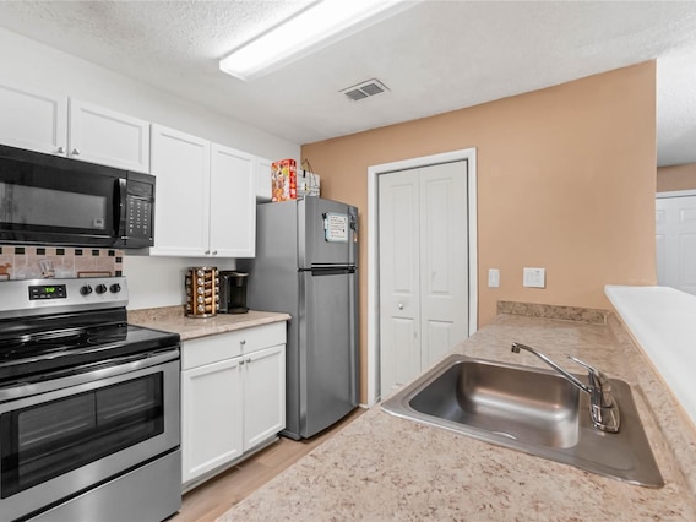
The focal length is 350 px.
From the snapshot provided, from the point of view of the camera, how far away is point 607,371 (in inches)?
45.9

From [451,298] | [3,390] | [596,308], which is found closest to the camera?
[3,390]

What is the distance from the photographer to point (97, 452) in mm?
1464

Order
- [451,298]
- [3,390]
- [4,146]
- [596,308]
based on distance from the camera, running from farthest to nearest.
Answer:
[451,298] → [596,308] → [4,146] → [3,390]

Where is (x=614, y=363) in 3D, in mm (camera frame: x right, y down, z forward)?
(978, 375, 1268)

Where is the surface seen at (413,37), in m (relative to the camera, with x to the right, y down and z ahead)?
(0.33, -1.11, 1.73)

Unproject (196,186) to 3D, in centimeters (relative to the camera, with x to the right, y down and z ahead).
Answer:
(-94, -46, 221)

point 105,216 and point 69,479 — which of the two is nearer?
point 69,479

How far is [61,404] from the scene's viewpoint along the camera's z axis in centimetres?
139

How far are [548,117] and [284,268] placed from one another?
6.62ft

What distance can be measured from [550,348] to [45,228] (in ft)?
7.42

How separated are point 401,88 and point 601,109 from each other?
1.20m

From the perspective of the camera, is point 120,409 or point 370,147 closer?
point 120,409

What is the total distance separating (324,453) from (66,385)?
1250 millimetres

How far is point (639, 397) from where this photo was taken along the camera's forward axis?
0.93 meters

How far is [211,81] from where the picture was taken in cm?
221

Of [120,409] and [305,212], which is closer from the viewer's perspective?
[120,409]

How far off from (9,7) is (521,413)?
2.71 meters

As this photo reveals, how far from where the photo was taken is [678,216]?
12.1 feet

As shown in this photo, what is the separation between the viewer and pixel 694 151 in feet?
11.0

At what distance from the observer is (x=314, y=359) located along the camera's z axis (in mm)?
2499

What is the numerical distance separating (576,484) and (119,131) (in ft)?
7.62

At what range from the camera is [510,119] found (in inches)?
93.5
